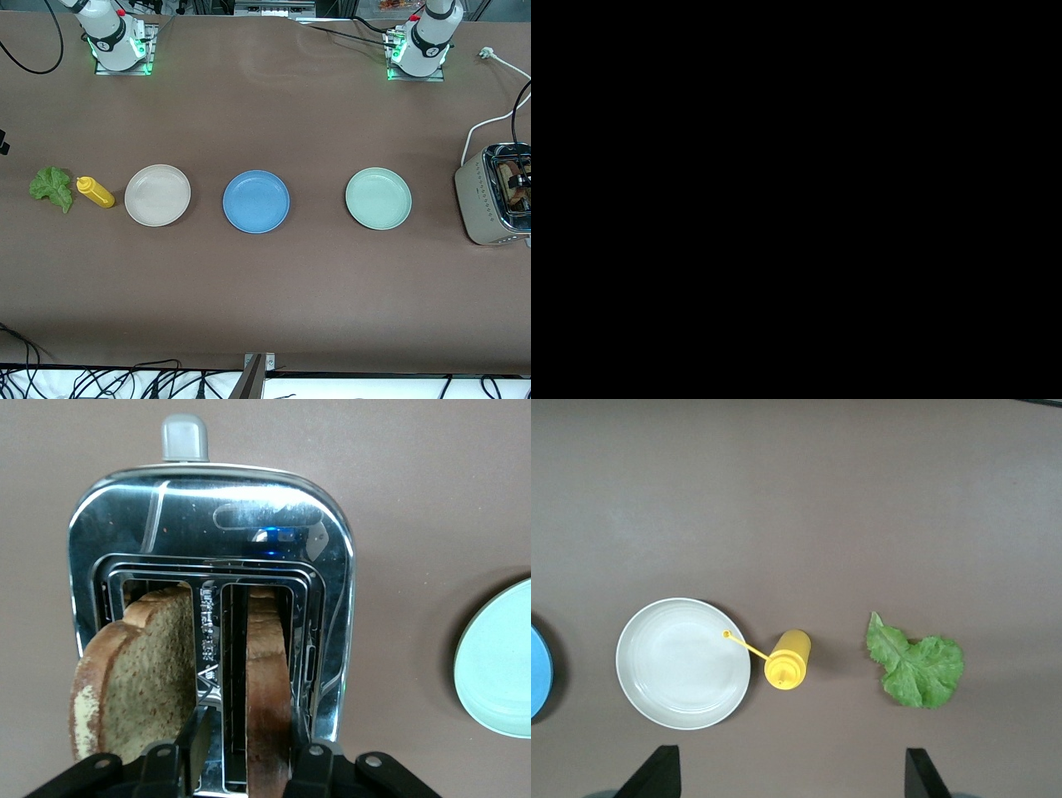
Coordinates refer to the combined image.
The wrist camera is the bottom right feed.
Question: Would a 12 cm advance of the TCP along its approach vector fall short of the yellow squeeze bottle seen at (x=787, y=659)? Write 1 for yes and 0 for no.
Answer: 1

Question: How much lateral travel brings the tool tip in line with the lettuce leaf seen at (x=919, y=666)? No need to be exact.
Answer: right 16 cm

Question: Tell me the distance from the viewpoint to the lettuce leaf seen at (x=919, y=666). No need to be exact.
Answer: 56 cm

Question: Right or left: which way to slide the gripper toward the yellow squeeze bottle seen at (x=787, y=659)?
Answer: left

